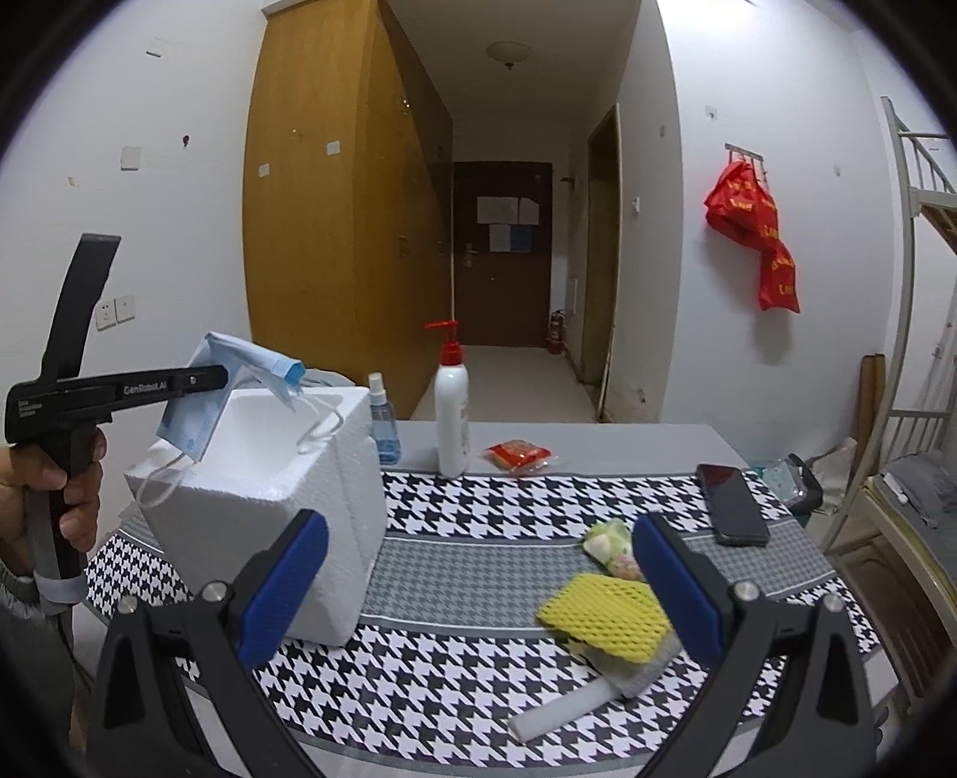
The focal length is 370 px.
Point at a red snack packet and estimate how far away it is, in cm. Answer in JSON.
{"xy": [518, 455], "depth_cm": 48.7}
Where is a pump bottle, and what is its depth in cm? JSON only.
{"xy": [452, 413], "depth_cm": 44.3}
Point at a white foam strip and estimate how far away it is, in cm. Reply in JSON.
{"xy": [569, 707], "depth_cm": 19.0}
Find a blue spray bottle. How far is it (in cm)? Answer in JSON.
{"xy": [383, 425], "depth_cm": 49.8}
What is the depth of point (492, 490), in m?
0.46
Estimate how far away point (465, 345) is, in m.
4.07
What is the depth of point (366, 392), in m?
0.33
